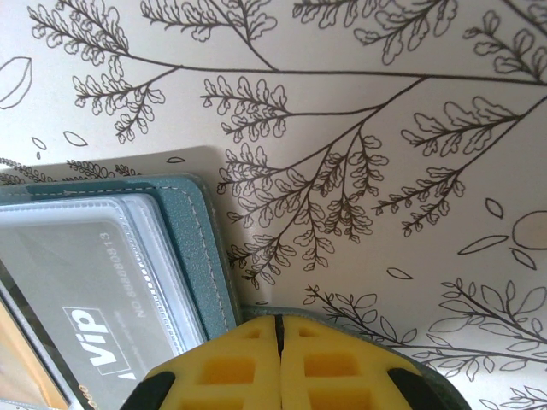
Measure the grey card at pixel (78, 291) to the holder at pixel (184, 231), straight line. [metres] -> Best guess: 0.045 m.
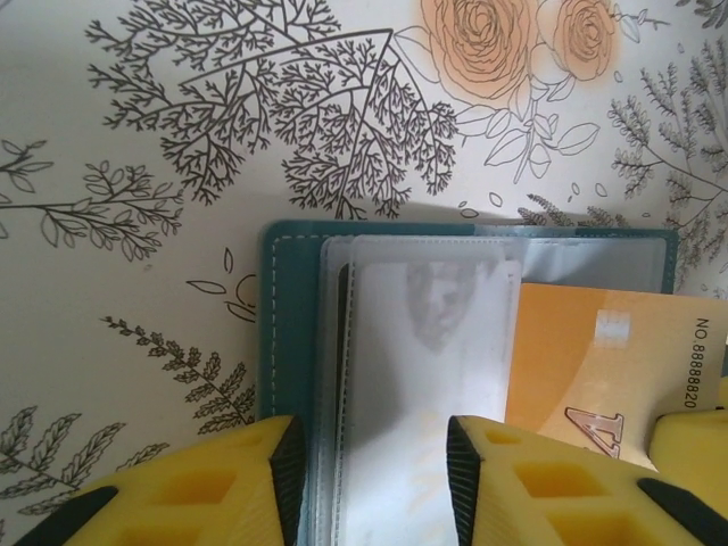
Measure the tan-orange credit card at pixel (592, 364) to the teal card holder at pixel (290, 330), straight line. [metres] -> Best guess: 0.082 m.
